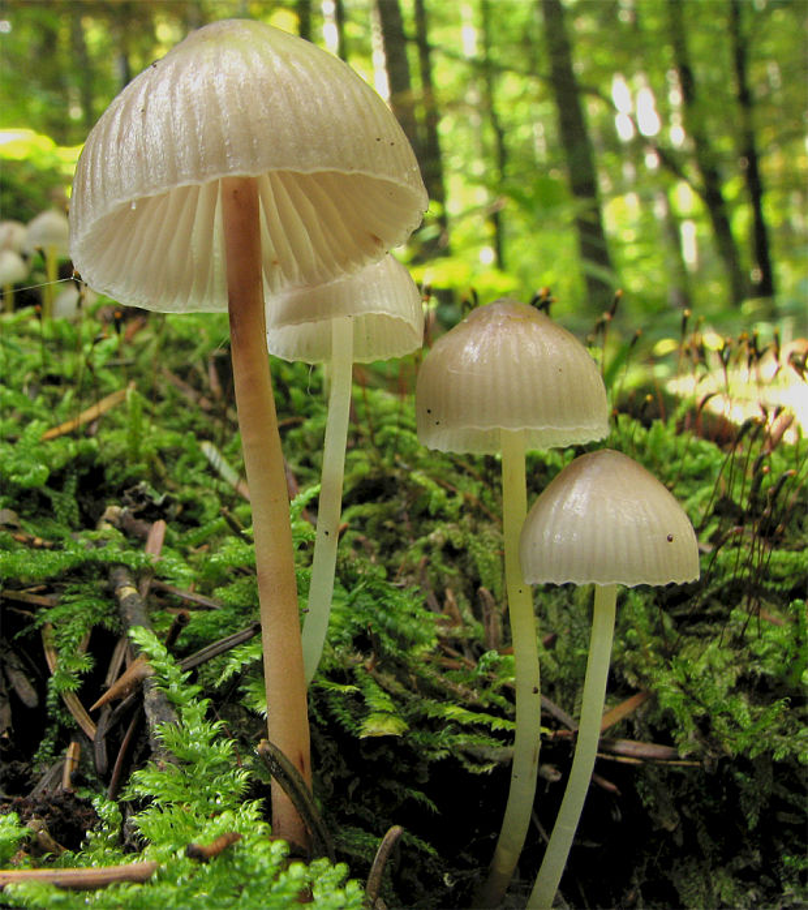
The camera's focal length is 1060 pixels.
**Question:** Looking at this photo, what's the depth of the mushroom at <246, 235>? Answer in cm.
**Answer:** 9.4 cm

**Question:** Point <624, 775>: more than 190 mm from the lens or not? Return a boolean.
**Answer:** False

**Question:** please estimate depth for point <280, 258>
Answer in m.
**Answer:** 0.112 m

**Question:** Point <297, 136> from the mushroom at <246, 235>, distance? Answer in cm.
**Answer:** 1.4 cm

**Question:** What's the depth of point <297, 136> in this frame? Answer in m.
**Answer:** 0.082 m

